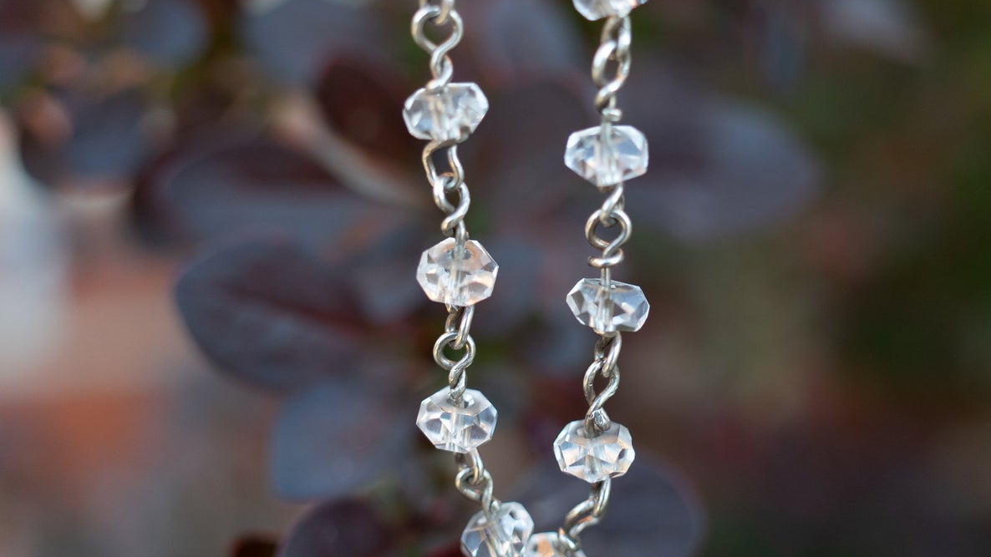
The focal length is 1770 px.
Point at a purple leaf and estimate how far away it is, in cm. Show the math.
Position in the image: (259, 194)
Opposite edges: (160, 185), (373, 205)
Size in the image = sqrt((373 - 160)^2 + (205 - 185)^2) = 214 px
Physical size: about 2.0 cm
Distance from the camera = focal length * physical size / size in the image = 1770 * 2.0 / 214 = 16.5 cm
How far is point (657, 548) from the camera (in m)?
0.142
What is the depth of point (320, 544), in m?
0.134
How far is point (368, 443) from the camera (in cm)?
14.2
